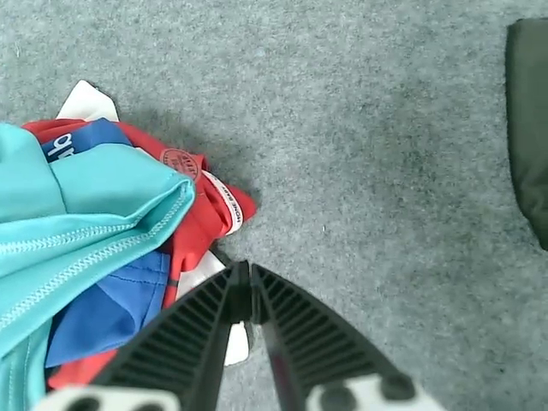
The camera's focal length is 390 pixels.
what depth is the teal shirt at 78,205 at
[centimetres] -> about 21.4 centimetres
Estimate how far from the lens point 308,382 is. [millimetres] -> about 80 millimetres
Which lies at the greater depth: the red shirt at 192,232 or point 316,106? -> point 316,106
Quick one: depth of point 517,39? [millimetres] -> about 269 millimetres
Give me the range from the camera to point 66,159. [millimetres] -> about 224 millimetres
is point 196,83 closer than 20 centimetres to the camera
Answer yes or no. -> no
